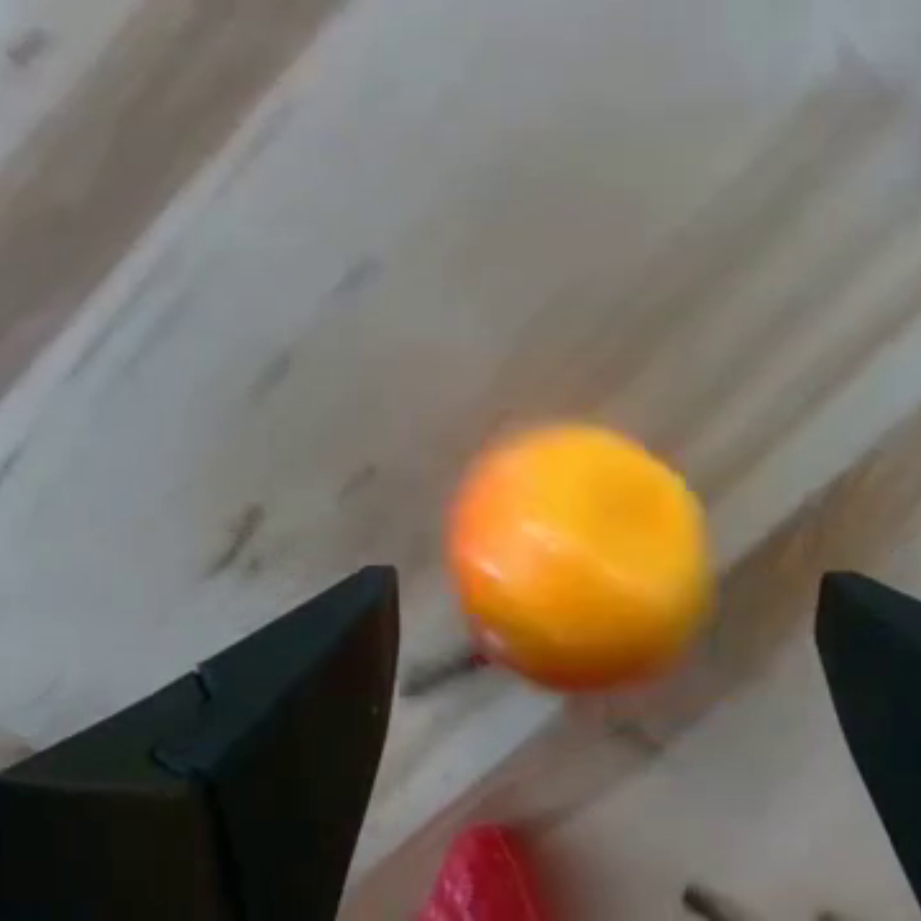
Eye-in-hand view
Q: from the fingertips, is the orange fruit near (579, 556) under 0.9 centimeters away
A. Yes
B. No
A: B.
